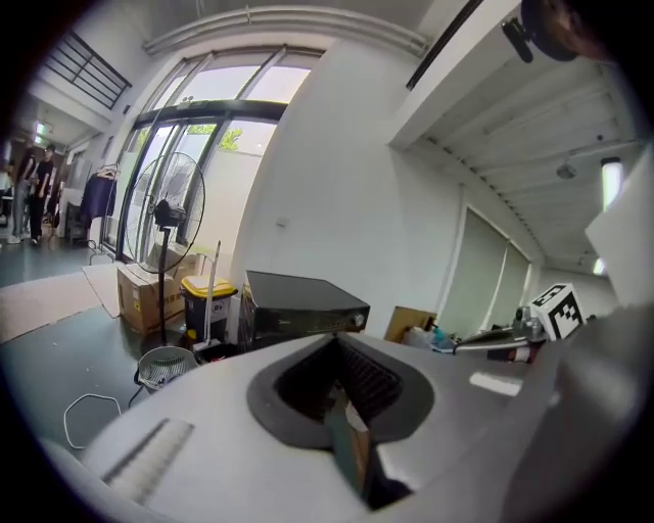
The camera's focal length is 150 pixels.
In this image, the depth of the spot at <247, 305> is roughly 0.58 meters.
The actual distance between the spot at <194, 265> and the spot at <257, 142> is close to 1.54 meters.
The camera depth at the spot at <194, 265> is 1.25 meters.
